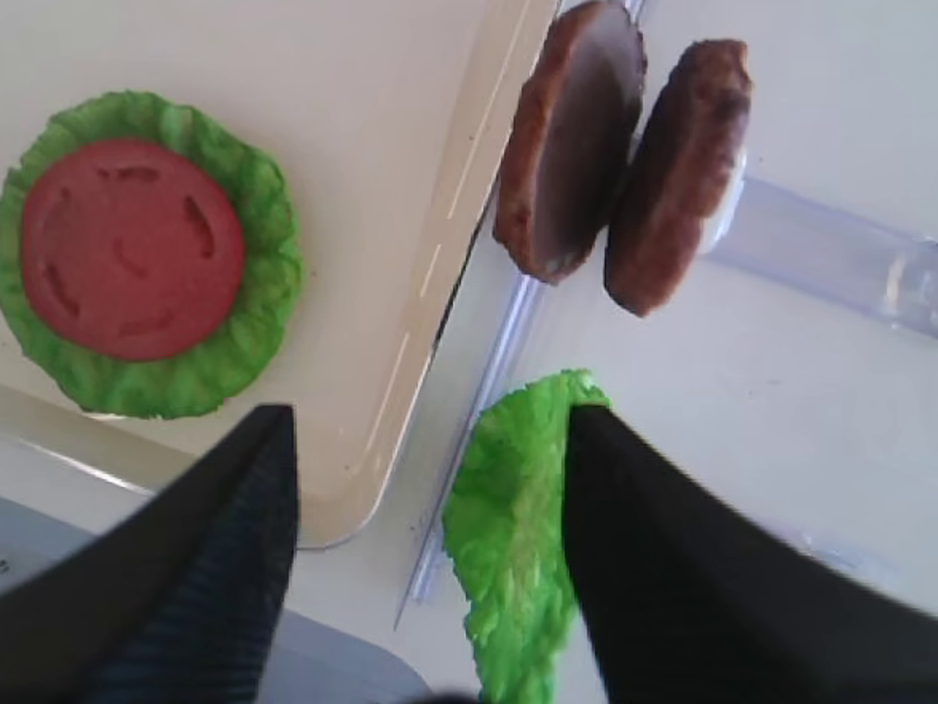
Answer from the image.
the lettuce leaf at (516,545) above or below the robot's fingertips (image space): below
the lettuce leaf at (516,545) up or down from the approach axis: down
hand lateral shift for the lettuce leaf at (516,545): right: 3 centimetres
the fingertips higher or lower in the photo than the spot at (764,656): higher
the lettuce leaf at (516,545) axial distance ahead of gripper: 12 centimetres
